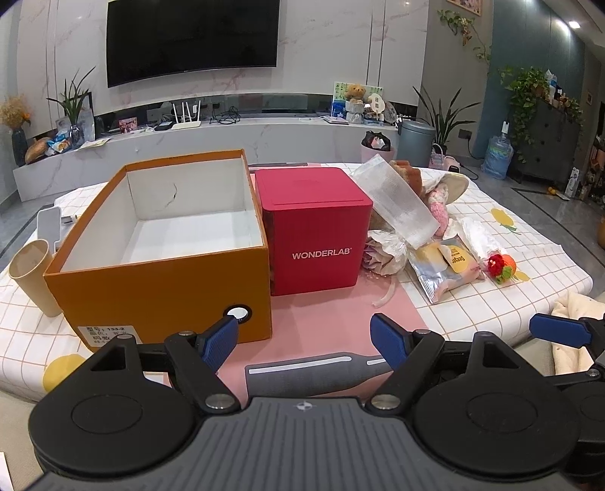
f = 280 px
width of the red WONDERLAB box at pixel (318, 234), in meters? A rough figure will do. About 0.11m, judging by the image.
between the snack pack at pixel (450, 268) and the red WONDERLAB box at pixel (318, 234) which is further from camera The snack pack is the farther one.
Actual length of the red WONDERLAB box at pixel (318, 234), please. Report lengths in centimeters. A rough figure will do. I'd put the red WONDERLAB box at pixel (318, 234) at 15cm.
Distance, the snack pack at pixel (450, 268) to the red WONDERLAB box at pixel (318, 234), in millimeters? 193mm or so.
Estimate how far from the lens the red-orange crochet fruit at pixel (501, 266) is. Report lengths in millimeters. 349mm, roughly.
